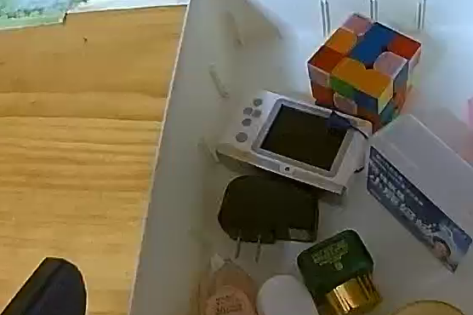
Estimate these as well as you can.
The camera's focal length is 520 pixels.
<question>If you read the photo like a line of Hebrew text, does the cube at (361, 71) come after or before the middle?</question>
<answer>before</answer>
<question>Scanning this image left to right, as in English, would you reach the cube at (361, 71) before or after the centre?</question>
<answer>after</answer>
